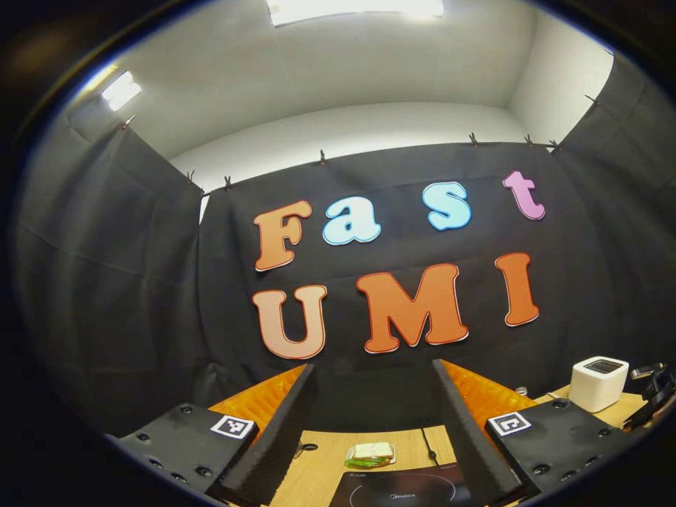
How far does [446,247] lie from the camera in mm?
765

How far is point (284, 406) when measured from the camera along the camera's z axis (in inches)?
3.39

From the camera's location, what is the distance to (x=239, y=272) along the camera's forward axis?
0.974 m

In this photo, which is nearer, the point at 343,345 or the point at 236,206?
the point at 343,345

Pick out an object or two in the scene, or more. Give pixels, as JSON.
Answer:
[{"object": "small plate", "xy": [393, 459]}, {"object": "cooktop", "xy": [401, 496]}]

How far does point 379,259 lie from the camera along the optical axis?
81.5 cm

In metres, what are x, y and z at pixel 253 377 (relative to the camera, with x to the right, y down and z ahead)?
(-0.350, 0.545, 0.784)

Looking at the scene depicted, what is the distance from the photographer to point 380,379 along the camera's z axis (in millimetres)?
664

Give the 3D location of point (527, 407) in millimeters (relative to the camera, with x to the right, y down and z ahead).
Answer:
(70, 68, 50)

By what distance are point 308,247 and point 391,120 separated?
183.4 cm

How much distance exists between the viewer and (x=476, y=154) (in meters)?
0.901

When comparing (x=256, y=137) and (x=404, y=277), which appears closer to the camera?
(x=404, y=277)

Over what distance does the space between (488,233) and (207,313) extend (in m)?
1.166

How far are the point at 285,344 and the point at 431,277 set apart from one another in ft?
1.908

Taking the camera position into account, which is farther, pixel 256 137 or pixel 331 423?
pixel 256 137

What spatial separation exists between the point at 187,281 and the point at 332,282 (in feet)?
2.071

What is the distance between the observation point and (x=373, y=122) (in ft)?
6.282

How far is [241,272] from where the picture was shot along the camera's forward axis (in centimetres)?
96.8
